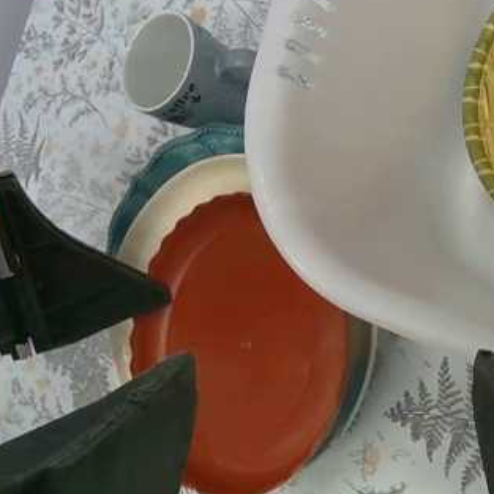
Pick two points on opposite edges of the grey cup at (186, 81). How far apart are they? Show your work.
True size ≈ 6.4 cm
Edge pixels: (174, 123), (203, 28)
Size in pixels = √((203 - 174)² + (123 - 28)²) = 99 px
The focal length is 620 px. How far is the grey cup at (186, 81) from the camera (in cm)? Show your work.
Depth = focal length · true size / size in pixels = 620 · 6.4 / 99 = 40.1 cm
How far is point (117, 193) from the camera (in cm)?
55.4
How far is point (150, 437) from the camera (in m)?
0.11
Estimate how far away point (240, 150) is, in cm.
41.0
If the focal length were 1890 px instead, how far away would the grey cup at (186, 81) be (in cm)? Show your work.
Depth = focal length · true size / size in pixels = 1890 · 6.4 / 99 = 122.2 cm
